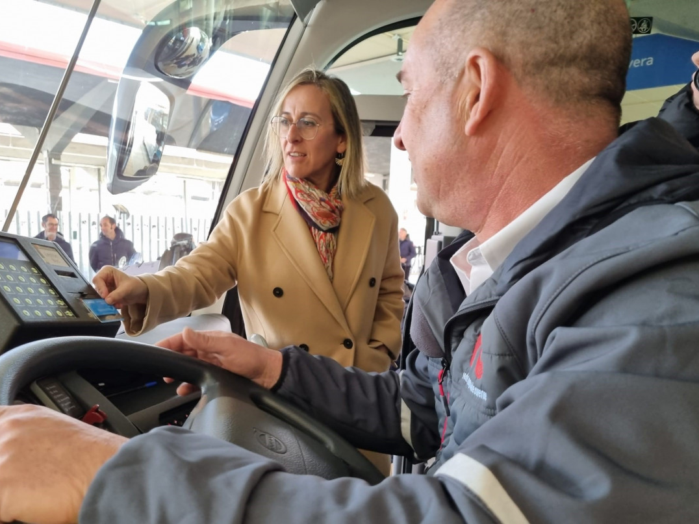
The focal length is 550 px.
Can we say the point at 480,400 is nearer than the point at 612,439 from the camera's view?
No

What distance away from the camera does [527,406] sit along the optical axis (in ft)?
1.76

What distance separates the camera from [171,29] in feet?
9.64

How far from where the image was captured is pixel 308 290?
1.97m

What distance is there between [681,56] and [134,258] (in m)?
4.19

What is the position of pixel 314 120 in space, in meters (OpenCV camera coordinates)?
(-0.13, -0.52, 2.04)

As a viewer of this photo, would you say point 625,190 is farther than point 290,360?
No

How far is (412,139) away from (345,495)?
70cm

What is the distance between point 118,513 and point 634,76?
4055 millimetres

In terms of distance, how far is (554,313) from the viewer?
2.06 ft

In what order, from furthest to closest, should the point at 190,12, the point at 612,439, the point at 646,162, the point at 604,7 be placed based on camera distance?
1. the point at 190,12
2. the point at 604,7
3. the point at 646,162
4. the point at 612,439

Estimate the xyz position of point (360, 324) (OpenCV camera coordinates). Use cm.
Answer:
(4, 23, 201)

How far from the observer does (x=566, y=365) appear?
0.57 metres

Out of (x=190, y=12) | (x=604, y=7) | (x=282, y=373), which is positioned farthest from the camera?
(x=190, y=12)

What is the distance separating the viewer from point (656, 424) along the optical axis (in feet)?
1.60

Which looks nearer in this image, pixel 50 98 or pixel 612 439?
pixel 612 439

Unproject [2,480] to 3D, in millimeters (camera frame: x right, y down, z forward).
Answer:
(-317, 200, 504)

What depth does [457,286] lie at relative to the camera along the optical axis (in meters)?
1.09

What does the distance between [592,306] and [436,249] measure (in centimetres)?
210

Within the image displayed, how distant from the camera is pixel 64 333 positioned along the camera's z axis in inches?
38.0

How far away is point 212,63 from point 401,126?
2.55m

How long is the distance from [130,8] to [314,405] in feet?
7.55

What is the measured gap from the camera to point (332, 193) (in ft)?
6.97
